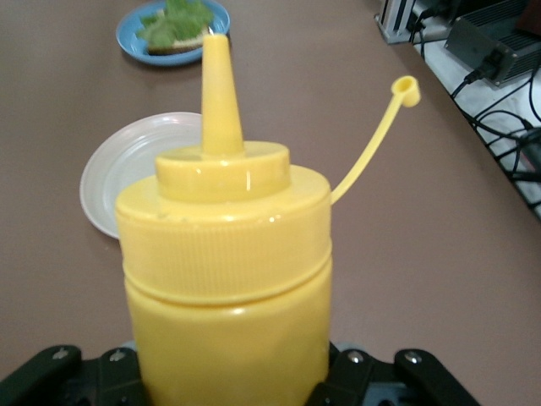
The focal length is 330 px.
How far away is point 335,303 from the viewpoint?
324 millimetres

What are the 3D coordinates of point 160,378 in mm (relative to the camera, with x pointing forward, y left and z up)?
(81, 28, -43)

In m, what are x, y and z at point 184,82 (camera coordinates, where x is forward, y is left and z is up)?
(0.525, 0.142, 0.196)

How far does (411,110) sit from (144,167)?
14.91 inches

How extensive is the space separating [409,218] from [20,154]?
1.716ft

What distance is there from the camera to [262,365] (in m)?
0.076

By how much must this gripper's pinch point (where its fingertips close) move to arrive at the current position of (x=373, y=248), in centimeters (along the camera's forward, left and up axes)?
(19.0, -12.0, 1.2)

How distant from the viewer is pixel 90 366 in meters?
0.103

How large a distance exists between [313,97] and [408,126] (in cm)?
14.4

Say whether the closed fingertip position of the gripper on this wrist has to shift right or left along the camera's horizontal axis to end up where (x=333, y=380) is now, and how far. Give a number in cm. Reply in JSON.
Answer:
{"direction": "right", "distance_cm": 2.8}

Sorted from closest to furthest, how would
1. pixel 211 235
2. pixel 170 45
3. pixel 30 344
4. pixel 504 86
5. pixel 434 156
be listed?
pixel 211 235
pixel 30 344
pixel 434 156
pixel 504 86
pixel 170 45

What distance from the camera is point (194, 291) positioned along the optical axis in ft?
0.220

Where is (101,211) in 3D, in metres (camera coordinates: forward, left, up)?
(0.376, 0.198, -0.008)

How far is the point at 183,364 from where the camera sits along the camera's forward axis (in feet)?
0.244

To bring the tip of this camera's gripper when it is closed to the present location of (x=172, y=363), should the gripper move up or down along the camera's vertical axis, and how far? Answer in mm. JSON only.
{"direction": "up", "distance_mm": 23}

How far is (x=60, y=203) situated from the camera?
0.404 meters

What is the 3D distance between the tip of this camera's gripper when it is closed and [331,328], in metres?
0.172

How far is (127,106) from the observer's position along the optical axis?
49.9 centimetres

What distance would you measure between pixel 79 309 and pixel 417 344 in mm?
331

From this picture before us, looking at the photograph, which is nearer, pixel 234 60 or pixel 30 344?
pixel 30 344

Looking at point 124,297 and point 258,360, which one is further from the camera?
point 124,297

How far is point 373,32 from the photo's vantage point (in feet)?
1.915

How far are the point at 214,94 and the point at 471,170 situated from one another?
0.422 m

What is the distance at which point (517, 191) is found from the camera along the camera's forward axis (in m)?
0.391

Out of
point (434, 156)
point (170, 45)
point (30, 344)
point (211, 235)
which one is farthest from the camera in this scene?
point (170, 45)

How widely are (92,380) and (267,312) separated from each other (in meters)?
0.067

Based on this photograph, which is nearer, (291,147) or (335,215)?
(335,215)
